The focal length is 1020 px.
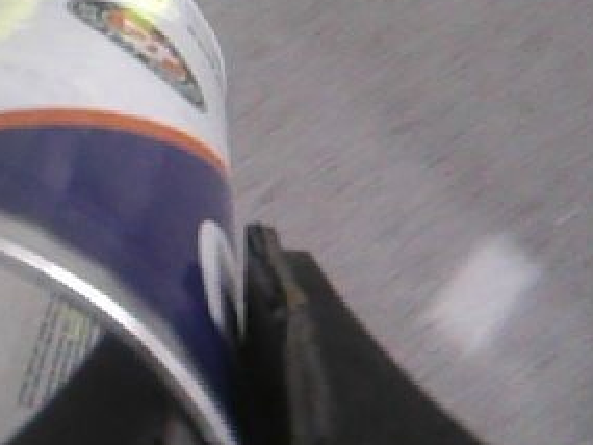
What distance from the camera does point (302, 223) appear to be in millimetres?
442

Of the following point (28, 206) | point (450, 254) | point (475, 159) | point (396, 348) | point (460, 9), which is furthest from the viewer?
point (460, 9)

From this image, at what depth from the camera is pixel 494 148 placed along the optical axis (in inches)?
20.56

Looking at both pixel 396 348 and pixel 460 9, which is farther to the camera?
pixel 460 9

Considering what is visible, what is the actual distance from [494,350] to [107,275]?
0.382 m

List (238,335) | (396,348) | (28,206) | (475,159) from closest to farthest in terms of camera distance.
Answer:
(28,206)
(238,335)
(396,348)
(475,159)

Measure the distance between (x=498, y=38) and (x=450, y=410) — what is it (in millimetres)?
229

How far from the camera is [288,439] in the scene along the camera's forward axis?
93mm

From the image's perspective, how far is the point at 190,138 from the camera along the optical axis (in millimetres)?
140

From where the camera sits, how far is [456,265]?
1.552 feet

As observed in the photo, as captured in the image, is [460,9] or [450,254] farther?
[460,9]

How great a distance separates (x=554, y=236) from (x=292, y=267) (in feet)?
1.353

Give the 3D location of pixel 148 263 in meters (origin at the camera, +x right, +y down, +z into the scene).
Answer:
(-0.015, 0.004, 0.103)

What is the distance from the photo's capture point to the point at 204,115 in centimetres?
15.5

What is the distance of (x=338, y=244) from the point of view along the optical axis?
0.446 meters

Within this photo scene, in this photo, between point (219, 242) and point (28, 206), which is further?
point (219, 242)

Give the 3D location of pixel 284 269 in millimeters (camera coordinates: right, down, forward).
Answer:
(-1, 5, 117)

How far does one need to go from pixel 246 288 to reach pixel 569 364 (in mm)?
385

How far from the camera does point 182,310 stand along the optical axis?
102mm

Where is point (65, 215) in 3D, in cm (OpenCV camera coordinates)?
(-2.2, -0.1, 9.8)

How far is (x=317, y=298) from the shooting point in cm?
11.1

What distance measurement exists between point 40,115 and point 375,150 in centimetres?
37.3

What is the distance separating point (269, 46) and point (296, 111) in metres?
0.036
